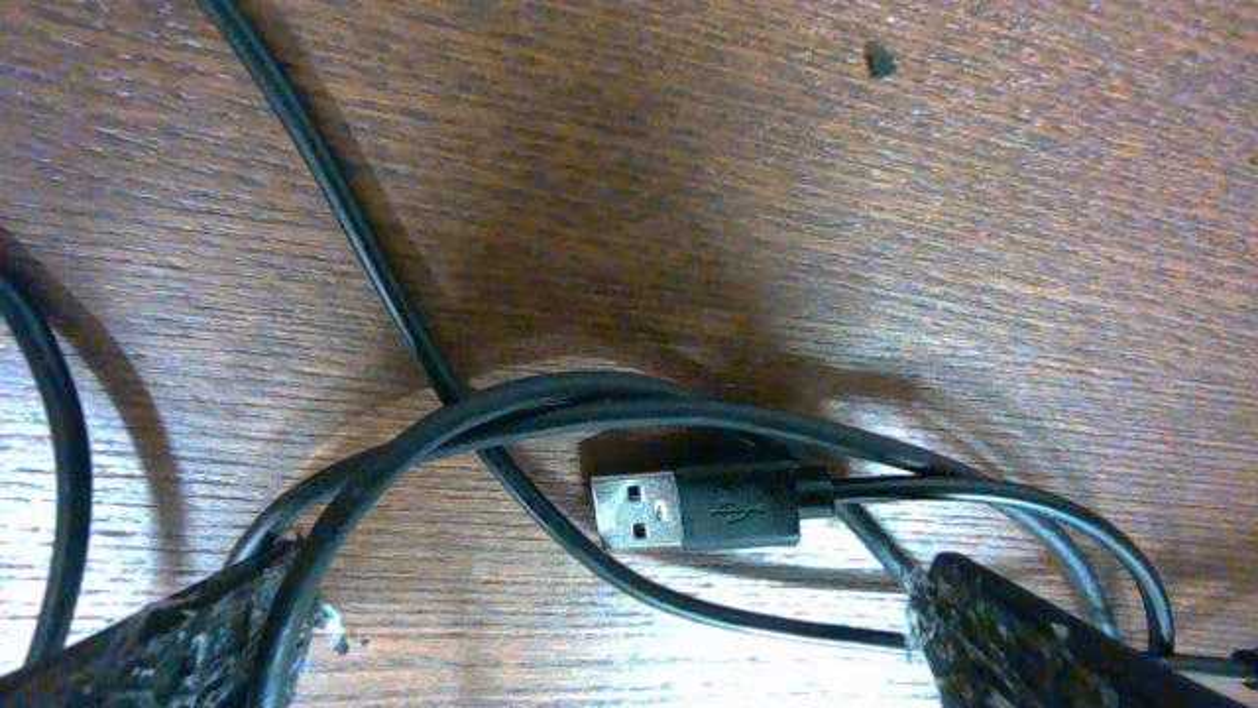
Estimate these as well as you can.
Question: Planning a pinch grasp on the black USB plug near column 718, row 508: how wide is it, in centimetres?
Answer: 1.3

Question: What's the biggest dimension of the black USB plug near column 718, row 508, in centimetres?
Answer: 3.6

